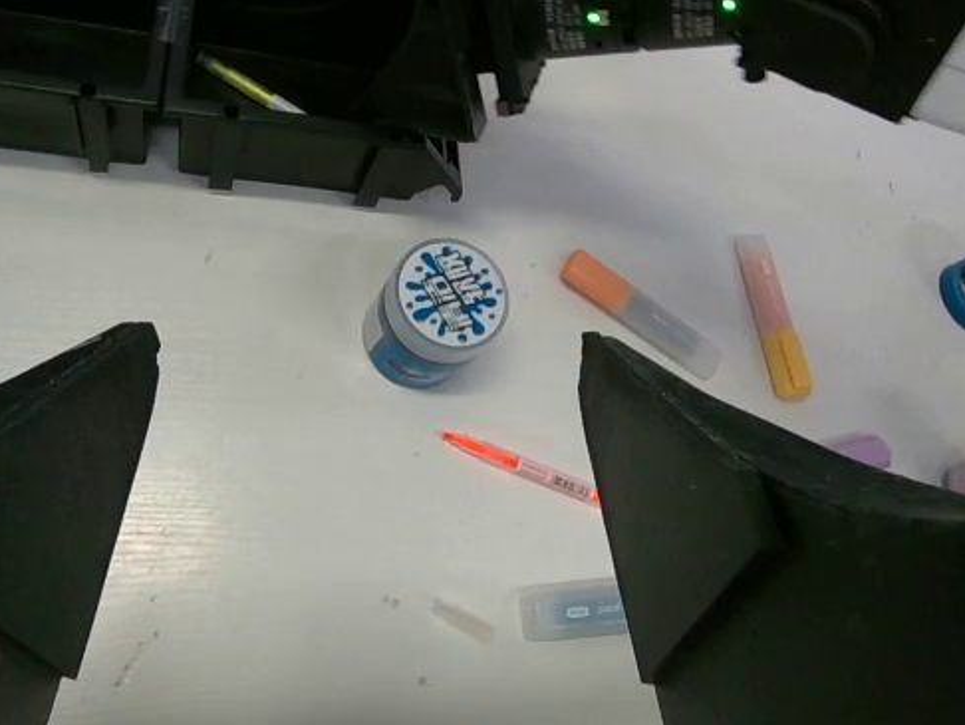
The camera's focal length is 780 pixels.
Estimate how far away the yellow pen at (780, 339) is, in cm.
54.9
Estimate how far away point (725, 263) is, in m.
0.551
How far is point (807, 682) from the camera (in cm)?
7.0
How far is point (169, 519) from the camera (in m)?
0.389
